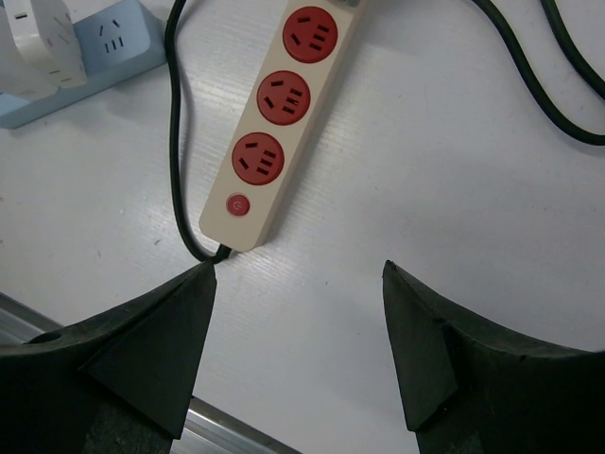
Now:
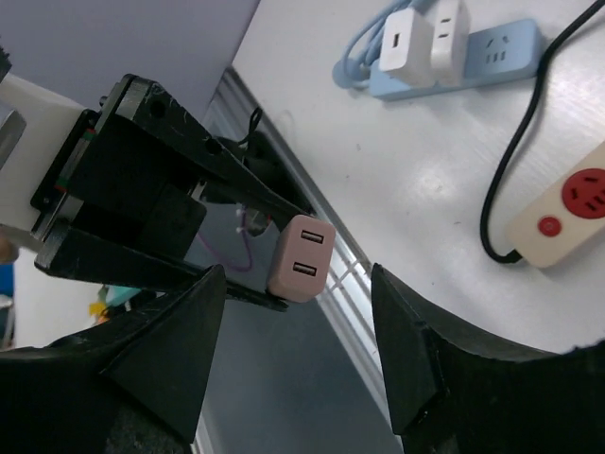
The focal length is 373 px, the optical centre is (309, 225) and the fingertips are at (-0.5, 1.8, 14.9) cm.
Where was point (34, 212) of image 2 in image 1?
out of view
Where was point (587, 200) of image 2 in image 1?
[257, 166]
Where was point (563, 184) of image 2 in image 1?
[231, 158]
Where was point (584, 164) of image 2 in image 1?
[239, 132]
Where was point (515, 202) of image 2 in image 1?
[203, 195]
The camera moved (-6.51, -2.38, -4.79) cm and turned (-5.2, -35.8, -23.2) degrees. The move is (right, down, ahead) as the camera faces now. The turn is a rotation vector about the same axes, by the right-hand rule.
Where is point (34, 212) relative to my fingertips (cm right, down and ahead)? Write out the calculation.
Same point in image 1: out of view, so can't triangulate
Depth: about 16.4 cm
Right of the camera: about -12.3 cm
Down from the camera: about -0.6 cm
From the fingertips = (right, down, depth) - fingertips = (-12.3, -0.6, 16.4) - (-0.5, 1.8, 14.9) = (-11.8, -2.4, 1.5) cm
Is that point where the fingertips would close? no
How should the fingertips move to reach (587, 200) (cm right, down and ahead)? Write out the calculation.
Same point in image 1: (257, 166)
Lens distortion: small
Corrected for the turn = (257, 166) rotated by (5.2, 35.8, 23.2) degrees = (543, 154)
Shift in y = 154 - 200 = -46 px
Pixels from centre = 154 - 225 = -71 px
Depth = (focal length * move down - pixels from centre * move ahead) / shift = (373 * (-2.38) - (-71) * (-4.79)) / (-46) = (-887.74 - 340.09) / (-46) = -1227.83 / (-46) = 26.7 cm
Right of the camera: about 20.2 cm
Down from the camera: about -1.8 cm
From the fingertips = (right, down, depth) - fingertips = (20.2, -1.8, 26.7) - (-0.5, 1.8, 14.9) = (20.7, -3.6, 11.8) cm
Is that point where the fingertips would close? no
